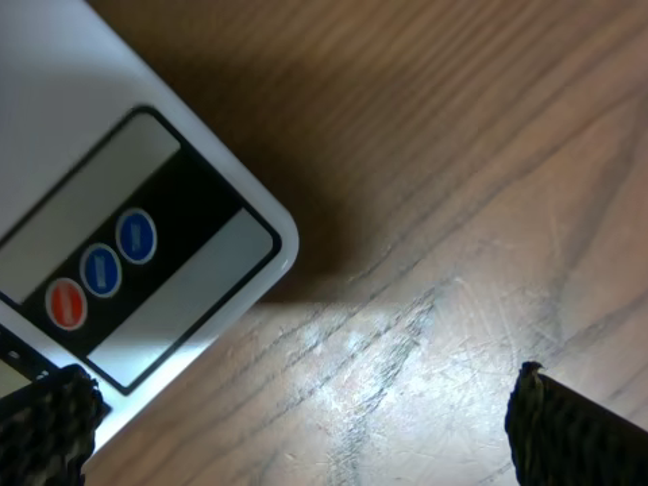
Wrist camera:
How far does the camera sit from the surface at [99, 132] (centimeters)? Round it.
Roughly 11 cm from the viewpoint.
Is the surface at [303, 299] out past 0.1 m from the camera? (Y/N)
Y
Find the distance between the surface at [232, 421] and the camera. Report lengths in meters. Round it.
The depth is 0.15 m.
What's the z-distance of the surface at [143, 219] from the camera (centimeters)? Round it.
It's 12 cm away.
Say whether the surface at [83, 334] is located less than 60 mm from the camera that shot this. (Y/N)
N
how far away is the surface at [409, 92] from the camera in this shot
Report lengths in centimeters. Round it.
The surface at [409, 92] sits about 14 cm away.
